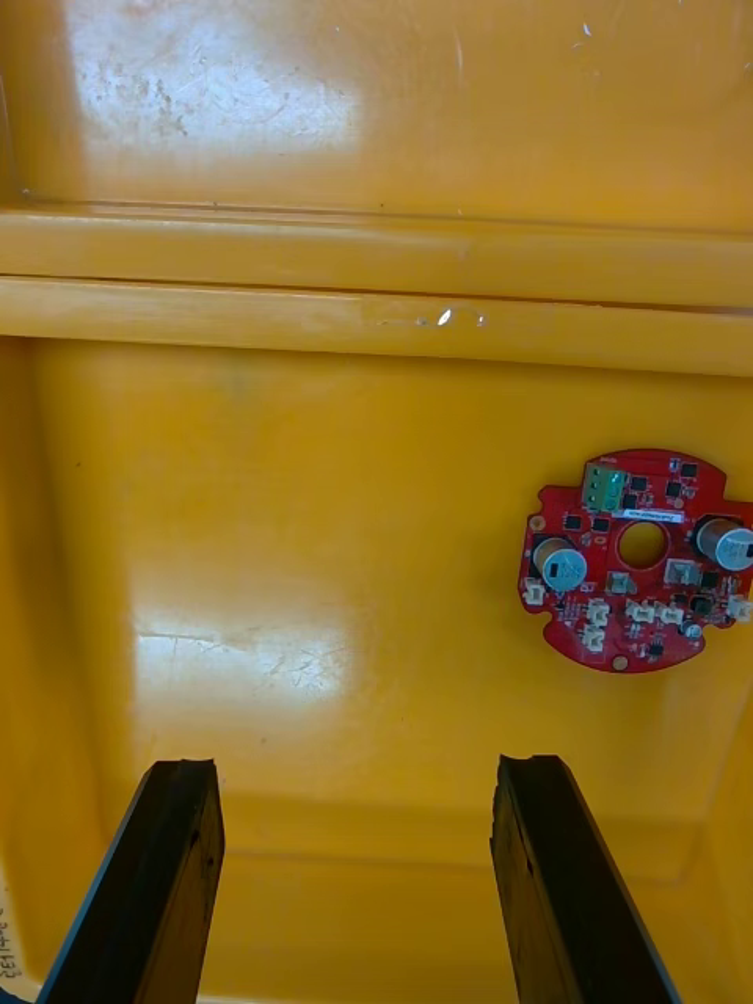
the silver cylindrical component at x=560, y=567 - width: 0.8 in
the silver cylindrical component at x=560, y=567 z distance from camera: 8.8 in
